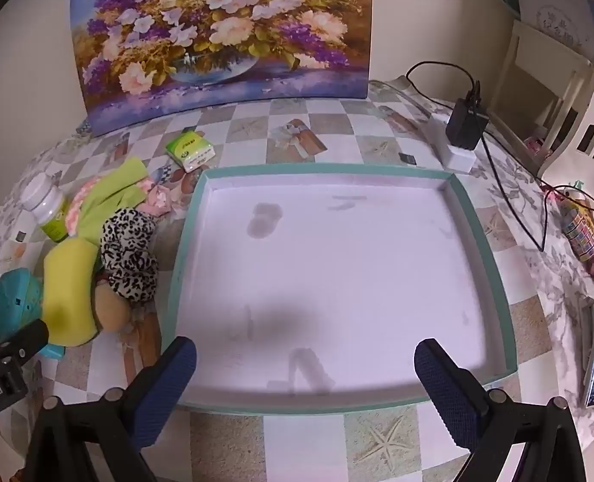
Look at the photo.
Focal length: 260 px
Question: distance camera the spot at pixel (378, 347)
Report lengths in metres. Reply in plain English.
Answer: From where the picture was taken, the spot at pixel (378, 347) is about 0.193 m away.

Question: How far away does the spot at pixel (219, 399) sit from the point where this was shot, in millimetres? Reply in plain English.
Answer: The z-distance from the camera to the spot at pixel (219, 399) is 172 mm.

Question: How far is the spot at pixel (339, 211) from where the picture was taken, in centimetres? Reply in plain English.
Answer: The spot at pixel (339, 211) appears at a camera distance of 26.9 cm.

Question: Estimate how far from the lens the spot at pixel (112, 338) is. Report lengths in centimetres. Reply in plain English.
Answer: Looking through the camera, the spot at pixel (112, 338) is about 19.9 cm away.

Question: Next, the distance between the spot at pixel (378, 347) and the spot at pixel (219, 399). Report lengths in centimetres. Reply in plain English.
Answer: The spot at pixel (219, 399) lies at a distance from the spot at pixel (378, 347) of about 13.5 cm.

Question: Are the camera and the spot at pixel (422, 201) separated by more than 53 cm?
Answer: no

